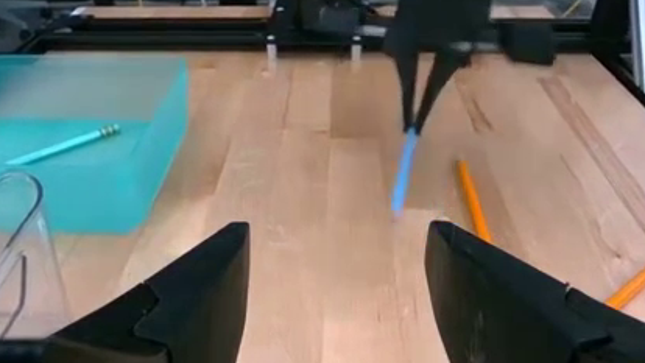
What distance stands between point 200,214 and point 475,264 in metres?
0.33

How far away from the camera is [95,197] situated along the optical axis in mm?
348

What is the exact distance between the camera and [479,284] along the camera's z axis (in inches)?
3.27

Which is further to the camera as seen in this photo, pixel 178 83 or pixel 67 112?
pixel 67 112

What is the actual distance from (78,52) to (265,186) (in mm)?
390

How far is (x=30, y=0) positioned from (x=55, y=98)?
10.161ft

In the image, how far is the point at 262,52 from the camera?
640 millimetres

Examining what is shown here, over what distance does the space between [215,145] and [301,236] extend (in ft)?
0.48

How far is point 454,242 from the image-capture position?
9.5 centimetres

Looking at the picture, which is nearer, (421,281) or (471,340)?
(471,340)

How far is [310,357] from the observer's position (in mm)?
293

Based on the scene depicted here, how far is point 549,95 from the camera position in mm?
557

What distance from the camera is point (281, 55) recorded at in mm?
632

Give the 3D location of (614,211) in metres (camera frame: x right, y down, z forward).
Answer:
(0.228, 0.023, 0.406)

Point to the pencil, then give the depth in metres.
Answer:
[405, 178], 0.425 metres

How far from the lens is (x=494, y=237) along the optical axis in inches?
14.86

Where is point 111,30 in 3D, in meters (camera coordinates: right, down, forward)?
(-0.289, -0.206, 0.664)
